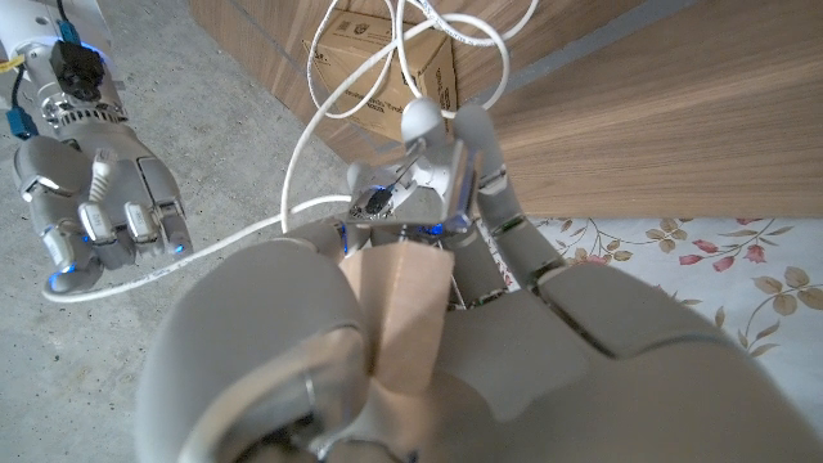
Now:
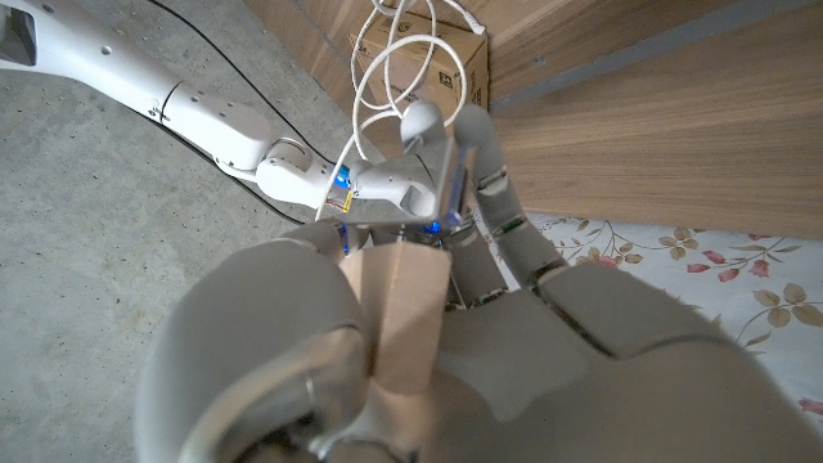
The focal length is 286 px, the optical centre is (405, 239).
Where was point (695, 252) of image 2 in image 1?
[684, 243]
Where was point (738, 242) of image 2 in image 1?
[727, 228]
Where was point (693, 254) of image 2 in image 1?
[683, 244]
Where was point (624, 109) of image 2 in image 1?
[599, 98]
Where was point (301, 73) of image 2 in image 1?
[262, 93]
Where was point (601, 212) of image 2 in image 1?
[583, 210]
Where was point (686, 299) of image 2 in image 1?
[683, 293]
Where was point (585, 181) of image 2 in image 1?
[565, 179]
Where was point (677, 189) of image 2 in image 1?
[660, 178]
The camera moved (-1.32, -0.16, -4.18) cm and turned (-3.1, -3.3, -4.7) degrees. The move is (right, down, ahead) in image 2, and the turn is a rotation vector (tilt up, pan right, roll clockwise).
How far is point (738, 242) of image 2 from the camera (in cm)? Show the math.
Match in image 1: (727, 228)
Lens distortion: small
Without the rotation = (727, 228) rotated by (3.1, 3.3, 4.7) degrees = (768, 240)
Disparity in x = 768 - 738 = 30 px
Pixels from centre = 768 - 405 = 363 px
Depth = (focal length × move right - pixels from centre × move ahead) / disparity = (286 × (-1.32) - 363 × (-4.18)) / 30 = (-377.52 - (-1517.34)) / 30 = 1139.82 / 30 = 38.0 cm
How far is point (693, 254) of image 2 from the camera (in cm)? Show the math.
Match in image 1: (683, 244)
Lens distortion: small
Without the rotation = (683, 244) rotated by (3.1, 3.3, 4.7) degrees = (716, 253)
Disparity in x = 716 - 693 = 23 px
Pixels from centre = 716 - 405 = 311 px
Depth = (focal length × move right - pixels from centre × move ahead) / disparity = (286 × (-1.32) - 311 × (-4.18)) / 23 = (-377.52 - (-1299.98)) / 23 = 922.46 / 23 = 40.1 cm
